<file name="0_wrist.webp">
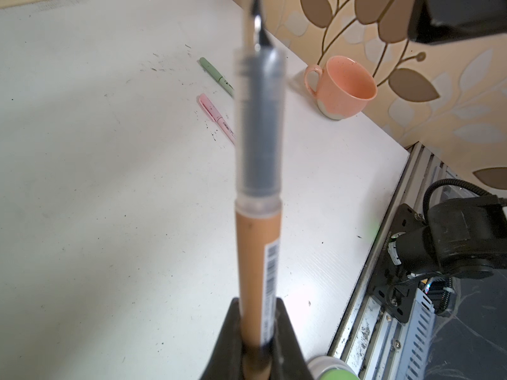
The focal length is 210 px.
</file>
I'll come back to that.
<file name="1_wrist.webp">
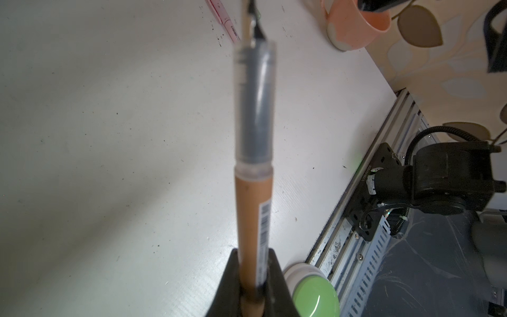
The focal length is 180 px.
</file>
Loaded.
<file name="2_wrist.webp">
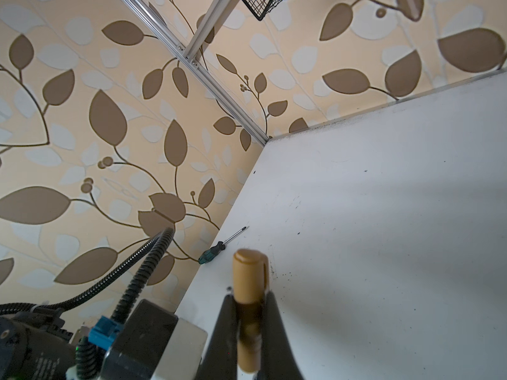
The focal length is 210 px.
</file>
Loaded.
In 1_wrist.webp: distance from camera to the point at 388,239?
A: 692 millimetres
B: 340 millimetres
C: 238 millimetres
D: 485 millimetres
B
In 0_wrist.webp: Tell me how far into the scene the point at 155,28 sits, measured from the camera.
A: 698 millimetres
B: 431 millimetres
B
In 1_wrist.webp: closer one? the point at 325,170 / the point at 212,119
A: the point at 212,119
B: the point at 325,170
A
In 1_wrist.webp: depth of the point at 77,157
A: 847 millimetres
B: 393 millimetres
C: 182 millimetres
C
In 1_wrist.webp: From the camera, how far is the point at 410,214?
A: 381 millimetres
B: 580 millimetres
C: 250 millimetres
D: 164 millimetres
A
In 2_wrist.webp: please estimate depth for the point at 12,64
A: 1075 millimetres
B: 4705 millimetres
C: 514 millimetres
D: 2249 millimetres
C
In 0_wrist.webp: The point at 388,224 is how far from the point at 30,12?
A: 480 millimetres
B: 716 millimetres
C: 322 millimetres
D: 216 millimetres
B
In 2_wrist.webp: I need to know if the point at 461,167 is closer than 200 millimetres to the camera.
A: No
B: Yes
A
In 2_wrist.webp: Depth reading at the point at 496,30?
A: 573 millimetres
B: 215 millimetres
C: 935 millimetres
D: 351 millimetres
D
